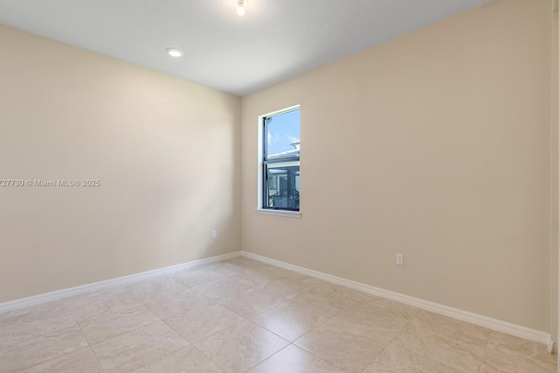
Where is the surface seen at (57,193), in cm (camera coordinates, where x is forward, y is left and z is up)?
(273, 237, -7)

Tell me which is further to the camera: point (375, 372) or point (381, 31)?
point (381, 31)

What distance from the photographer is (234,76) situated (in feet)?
11.8

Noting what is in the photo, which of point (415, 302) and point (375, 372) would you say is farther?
point (415, 302)

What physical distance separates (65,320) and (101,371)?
3.18 ft

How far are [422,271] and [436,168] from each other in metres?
0.99

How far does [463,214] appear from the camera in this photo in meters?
2.28

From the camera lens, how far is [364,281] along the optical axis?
9.57 feet

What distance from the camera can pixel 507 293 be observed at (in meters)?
2.09

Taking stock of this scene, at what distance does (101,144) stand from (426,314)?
386 centimetres

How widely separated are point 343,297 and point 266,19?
285 centimetres

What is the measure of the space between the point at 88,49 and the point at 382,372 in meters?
4.08

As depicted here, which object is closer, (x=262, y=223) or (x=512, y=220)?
(x=512, y=220)

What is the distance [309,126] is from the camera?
3.45 meters

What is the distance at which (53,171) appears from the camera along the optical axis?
2.70m

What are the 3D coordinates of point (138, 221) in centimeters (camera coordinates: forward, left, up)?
(332, 182, -44)

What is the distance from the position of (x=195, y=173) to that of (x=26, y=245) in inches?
78.1

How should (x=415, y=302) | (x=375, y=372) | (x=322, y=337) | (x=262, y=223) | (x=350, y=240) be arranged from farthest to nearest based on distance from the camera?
(x=262, y=223) > (x=350, y=240) > (x=415, y=302) > (x=322, y=337) > (x=375, y=372)

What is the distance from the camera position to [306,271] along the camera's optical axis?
3.48m

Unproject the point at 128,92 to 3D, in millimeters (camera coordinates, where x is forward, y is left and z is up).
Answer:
(3208, 1897, 1175)

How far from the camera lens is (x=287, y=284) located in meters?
3.13

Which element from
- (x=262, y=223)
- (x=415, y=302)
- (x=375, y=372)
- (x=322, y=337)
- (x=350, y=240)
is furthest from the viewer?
(x=262, y=223)

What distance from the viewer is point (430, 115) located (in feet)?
8.06
